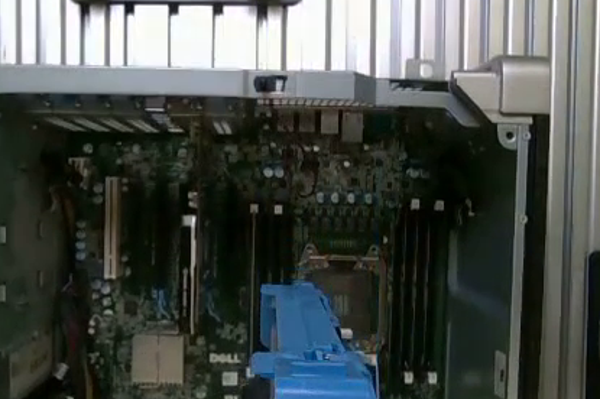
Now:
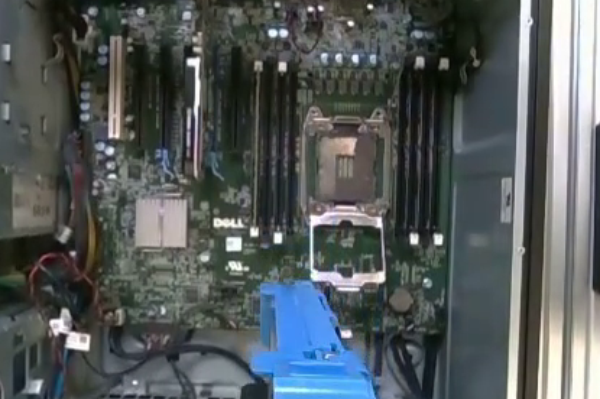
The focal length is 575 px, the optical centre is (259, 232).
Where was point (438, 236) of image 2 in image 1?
[433, 374]
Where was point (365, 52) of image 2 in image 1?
[360, 190]
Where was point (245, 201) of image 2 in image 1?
[241, 337]
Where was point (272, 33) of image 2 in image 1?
[268, 173]
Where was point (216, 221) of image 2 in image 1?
[212, 357]
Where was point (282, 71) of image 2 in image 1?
[278, 214]
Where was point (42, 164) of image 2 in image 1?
[39, 316]
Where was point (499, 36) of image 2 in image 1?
[494, 206]
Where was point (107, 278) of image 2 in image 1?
out of view
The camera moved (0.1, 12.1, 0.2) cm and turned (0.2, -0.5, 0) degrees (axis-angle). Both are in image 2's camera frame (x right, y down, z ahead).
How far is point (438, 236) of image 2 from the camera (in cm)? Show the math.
In image 1: (433, 374)
Lens distortion: small
With the camera's turn undone = (433, 374) rotated by (-0.2, 0.5, 0) degrees = (439, 377)
Shift in y = 377 - 236 = 141 px
Pixels from centre = 377 - 232 = 145 px
Depth = (focal length * move down - pixels from centre * move ahead) / shift = (575 * 12.1 - 145 * 0.2) / 141 = (6957.5 - 29) / 141 = 6928.5 / 141 = 49.1 cm
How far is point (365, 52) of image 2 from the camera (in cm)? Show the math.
In image 1: (360, 190)
Lens distortion: small
With the camera's turn undone = (360, 190) rotated by (-0.2, 0.5, 0) degrees = (365, 192)
Shift in y = 192 - 52 = 140 px
Pixels from centre = 192 - 232 = -40 px
Depth = (focal length * move down - pixels from centre * move ahead) / shift = (575 * 12.1 - (-40) * 0.2) / 140 = (6957.5 - (-8)) / 140 = 6965.5 / 140 = 49.8 cm
